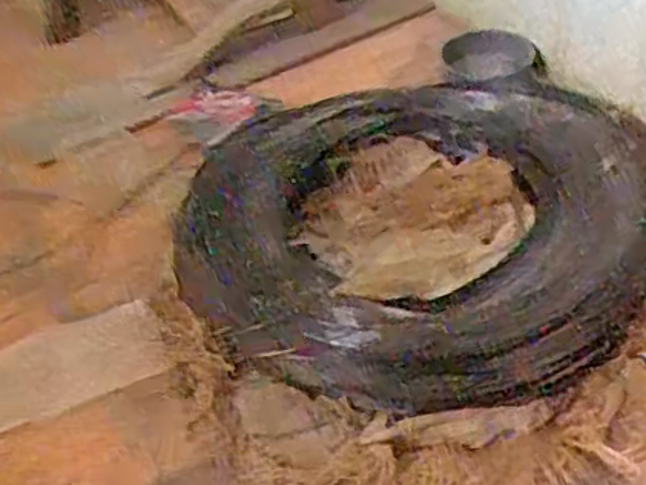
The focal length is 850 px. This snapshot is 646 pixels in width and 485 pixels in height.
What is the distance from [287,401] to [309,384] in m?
0.018

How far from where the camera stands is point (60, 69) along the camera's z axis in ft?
3.096

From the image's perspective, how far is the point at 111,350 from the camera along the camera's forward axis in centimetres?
62.5

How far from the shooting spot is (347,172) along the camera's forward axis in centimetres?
70.0

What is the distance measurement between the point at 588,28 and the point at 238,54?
35.0 centimetres

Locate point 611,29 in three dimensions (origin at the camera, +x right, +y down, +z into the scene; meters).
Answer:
(0.255, -0.188, 0.748)

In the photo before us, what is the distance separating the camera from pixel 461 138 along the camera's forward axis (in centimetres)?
72.2

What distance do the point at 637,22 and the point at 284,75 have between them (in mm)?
378

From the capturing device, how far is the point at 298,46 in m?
0.919

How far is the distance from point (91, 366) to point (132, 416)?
0.054 metres

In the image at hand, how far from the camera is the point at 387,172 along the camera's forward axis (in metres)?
0.704

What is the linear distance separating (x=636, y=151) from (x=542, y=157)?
8.8 cm

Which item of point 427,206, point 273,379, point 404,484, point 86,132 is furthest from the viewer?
point 86,132

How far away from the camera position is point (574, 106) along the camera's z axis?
76.0 cm

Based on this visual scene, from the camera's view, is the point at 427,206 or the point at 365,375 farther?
the point at 427,206

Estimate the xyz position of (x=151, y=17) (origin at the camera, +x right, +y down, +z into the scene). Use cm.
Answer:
(-19.8, -25.9, 99.3)

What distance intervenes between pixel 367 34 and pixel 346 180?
0.305m

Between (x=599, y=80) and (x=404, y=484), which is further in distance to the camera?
(x=599, y=80)

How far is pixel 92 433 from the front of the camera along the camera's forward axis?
58.6cm

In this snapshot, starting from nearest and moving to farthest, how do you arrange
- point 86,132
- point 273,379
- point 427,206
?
point 273,379 → point 427,206 → point 86,132

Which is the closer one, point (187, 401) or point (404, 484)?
point (404, 484)

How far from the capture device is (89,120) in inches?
33.03

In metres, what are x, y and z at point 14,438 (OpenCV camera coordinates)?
(-0.208, 0.132, 0.585)
